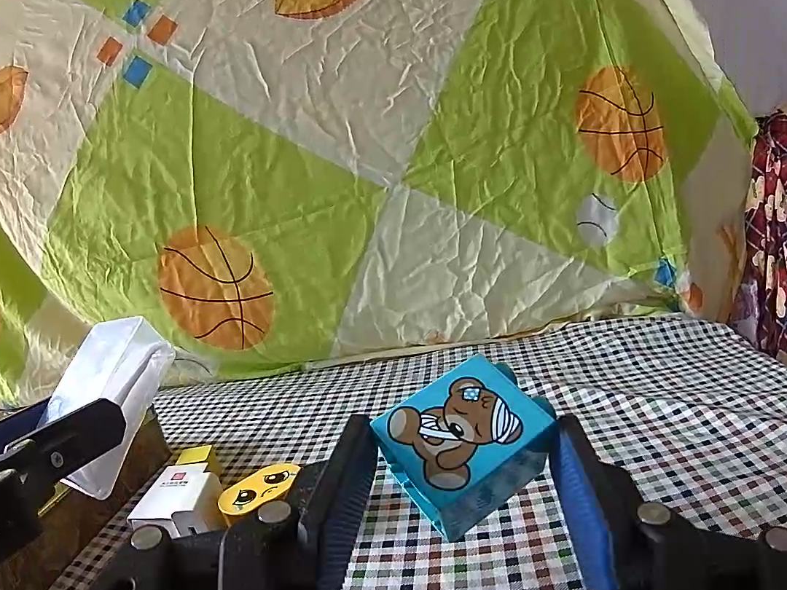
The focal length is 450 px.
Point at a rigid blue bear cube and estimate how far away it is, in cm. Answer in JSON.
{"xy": [465, 441], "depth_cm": 10.6}
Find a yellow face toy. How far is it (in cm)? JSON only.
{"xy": [271, 481], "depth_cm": 24.4}
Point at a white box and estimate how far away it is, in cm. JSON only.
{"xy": [178, 503], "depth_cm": 20.9}
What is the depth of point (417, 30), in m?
0.465
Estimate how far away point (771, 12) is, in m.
0.513
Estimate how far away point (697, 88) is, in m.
0.548
